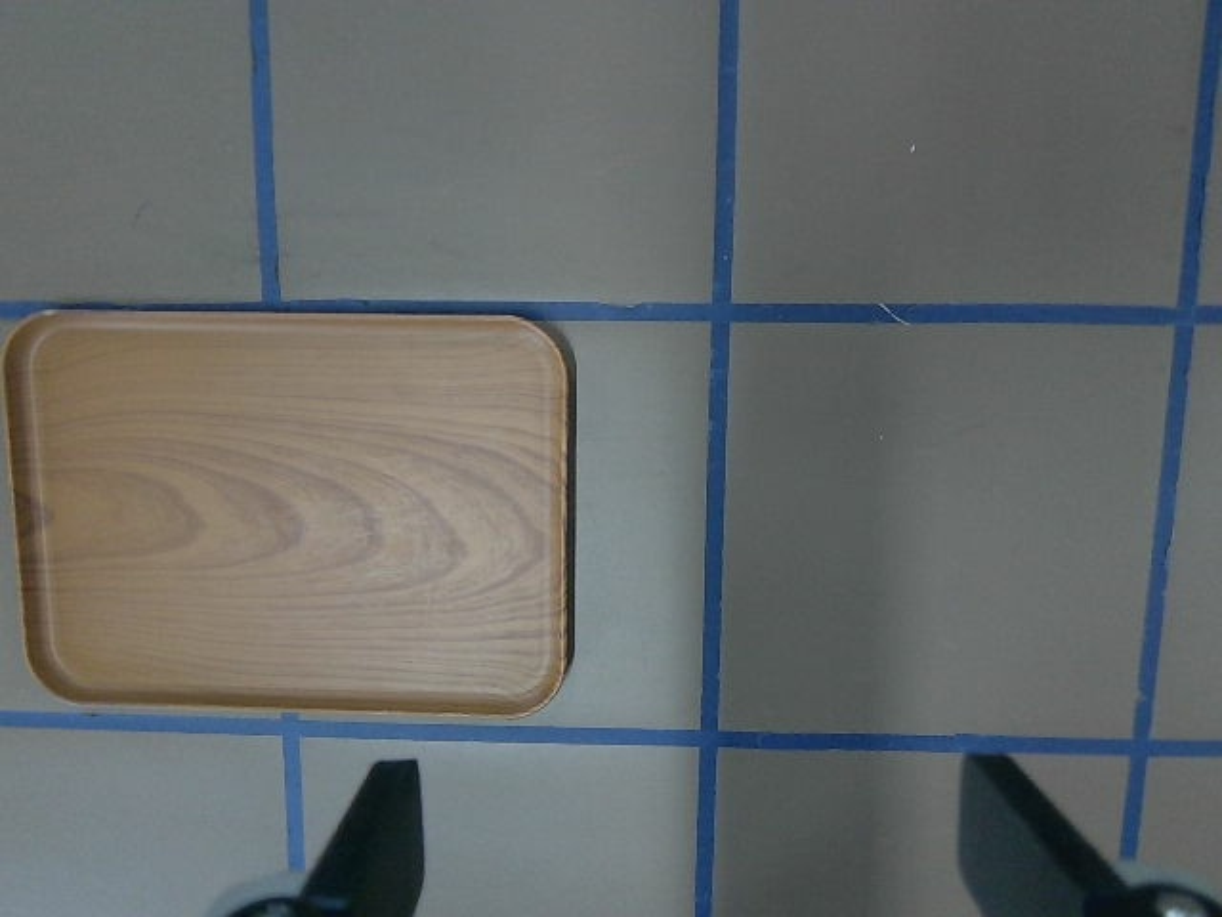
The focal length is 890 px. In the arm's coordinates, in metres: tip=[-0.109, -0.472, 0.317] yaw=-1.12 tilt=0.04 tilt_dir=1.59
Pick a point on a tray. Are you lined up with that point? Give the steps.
Tray: at (281, 511)
Spot straight below the gripper: (663, 507)
Gap right in the image ~ -0.212 m
Gap up in the image ~ 0.003 m
Image right, in the arm's axes = (cos(yaw), sin(yaw)) = (cos(-1.12), sin(-1.12)) = (0.436, -0.900)
Image up, in the arm's axes = (-sin(yaw), cos(yaw)) = (0.900, 0.436)
Move = gap right * image right + gap up * image up = -0.212 * (0.436, -0.900) + 0.003 * (0.900, 0.436) = (-0.090, 0.192) m
Target = tip + move = (-0.109, -0.472) + (-0.090, 0.192) = (-0.199, -0.280) m
Distance to move = sqrt((-0.090)**2 + 0.192**2) = 0.212 m
Lined up (within 0.02 m)? 0.212 >= 0.02, so no
